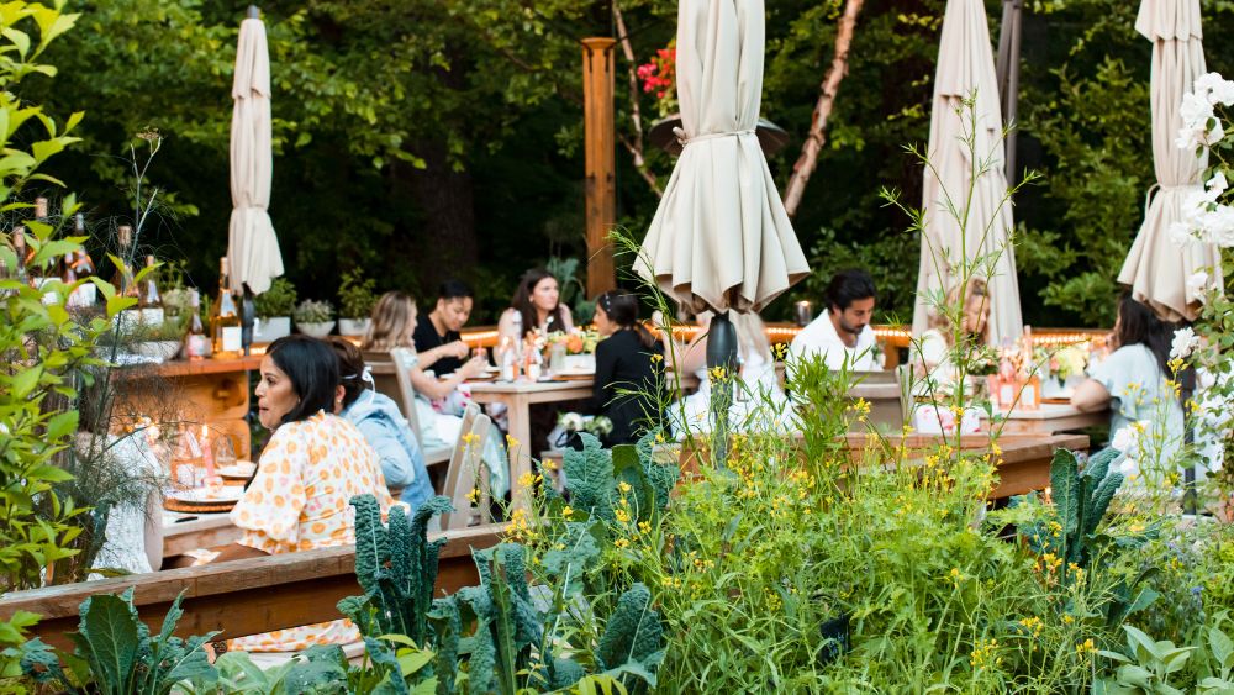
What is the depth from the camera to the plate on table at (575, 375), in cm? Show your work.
Opposite edges: (551, 375), (594, 375)
Actual size parallel to the image plane ≈ 24.9 cm
Size in the image = 594 - 551 = 43 px
Focal length ≈ 1400 px
Distance from the camera = focal length · actual size / size in the image = 1400 · 24.9 / 43 = 810.7 cm
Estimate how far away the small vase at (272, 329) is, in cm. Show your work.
Opposite edges: (254, 329), (291, 329)
Actual size parallel to the image plane ≈ 33.6 cm
Size in the image = 291 - 254 = 37 px
Distance from the camera = focal length · actual size / size in the image = 1400 · 33.6 / 37 = 1271.4 cm
